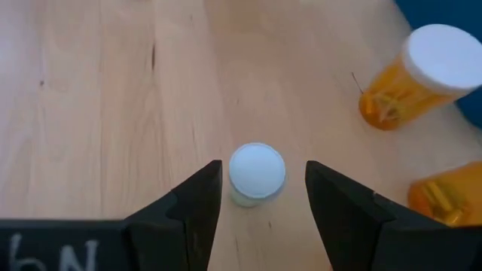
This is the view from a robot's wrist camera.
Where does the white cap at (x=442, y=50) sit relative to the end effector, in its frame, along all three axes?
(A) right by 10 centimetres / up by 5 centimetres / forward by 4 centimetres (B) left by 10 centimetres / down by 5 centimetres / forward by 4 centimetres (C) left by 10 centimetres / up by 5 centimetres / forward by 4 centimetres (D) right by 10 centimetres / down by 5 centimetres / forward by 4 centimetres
A
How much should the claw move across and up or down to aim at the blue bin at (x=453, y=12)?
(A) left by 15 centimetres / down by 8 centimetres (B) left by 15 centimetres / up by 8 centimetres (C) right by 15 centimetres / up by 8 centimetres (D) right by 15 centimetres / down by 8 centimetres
C
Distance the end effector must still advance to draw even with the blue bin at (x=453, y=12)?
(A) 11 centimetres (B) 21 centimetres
A
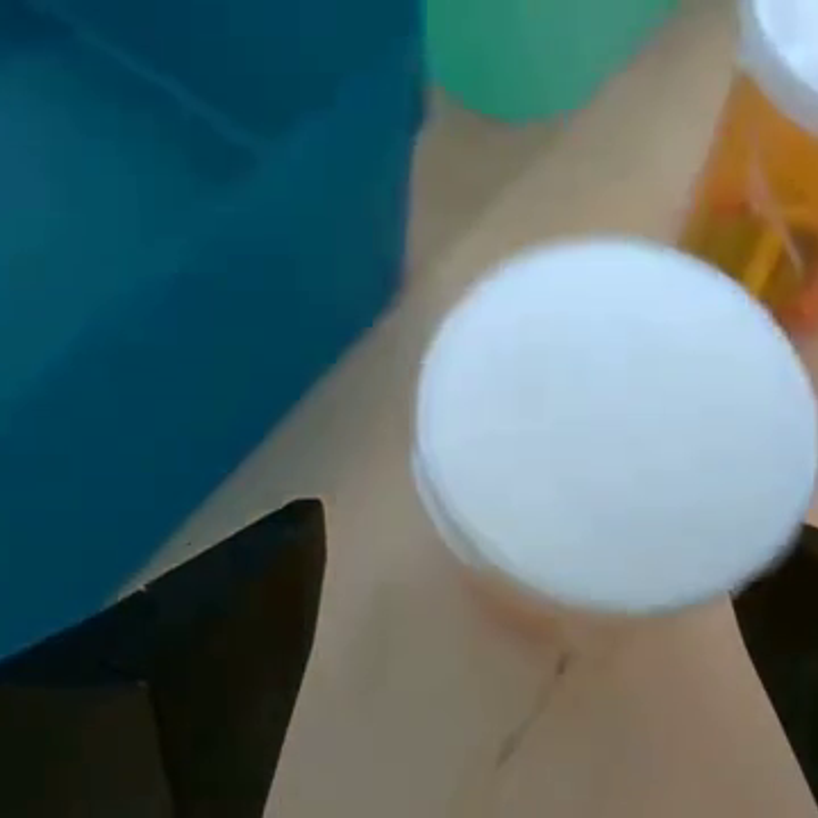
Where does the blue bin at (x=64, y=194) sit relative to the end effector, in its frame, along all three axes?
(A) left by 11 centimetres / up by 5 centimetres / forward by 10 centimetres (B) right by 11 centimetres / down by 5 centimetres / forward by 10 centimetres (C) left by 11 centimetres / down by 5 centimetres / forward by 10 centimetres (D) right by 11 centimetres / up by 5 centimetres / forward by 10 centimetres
A
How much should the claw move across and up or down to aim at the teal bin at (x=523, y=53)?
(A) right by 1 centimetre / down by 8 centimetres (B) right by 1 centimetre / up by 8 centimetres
B
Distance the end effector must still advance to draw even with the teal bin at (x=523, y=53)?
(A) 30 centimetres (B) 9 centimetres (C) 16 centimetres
B
